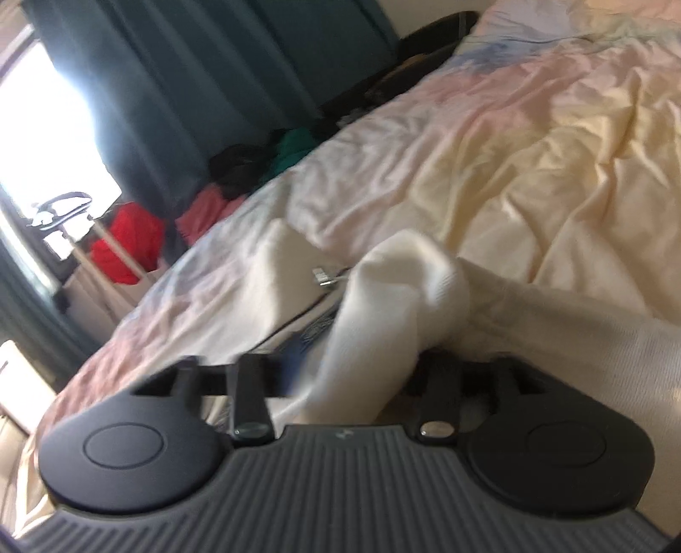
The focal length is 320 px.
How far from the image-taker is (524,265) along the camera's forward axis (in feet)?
0.479

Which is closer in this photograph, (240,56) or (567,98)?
(567,98)

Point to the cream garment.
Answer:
(392, 297)

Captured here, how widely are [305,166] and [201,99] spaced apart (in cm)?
110.8

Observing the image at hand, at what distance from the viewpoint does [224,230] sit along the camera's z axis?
1.480 feet

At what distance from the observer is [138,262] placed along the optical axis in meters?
1.050

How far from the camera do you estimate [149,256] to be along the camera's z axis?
1067mm

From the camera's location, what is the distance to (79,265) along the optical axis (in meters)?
1.224

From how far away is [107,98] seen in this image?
0.977 metres

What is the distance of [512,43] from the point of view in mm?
466

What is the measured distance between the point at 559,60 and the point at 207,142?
1374mm

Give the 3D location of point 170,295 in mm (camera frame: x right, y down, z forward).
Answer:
(-242, 39, 389)

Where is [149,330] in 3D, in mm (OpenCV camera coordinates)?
(-263, 85, 358)

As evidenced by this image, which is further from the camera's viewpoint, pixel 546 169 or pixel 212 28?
pixel 212 28

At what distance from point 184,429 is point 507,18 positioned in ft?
2.654

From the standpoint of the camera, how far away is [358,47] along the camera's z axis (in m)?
1.364

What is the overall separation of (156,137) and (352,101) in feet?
3.028

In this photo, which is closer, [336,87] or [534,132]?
[534,132]
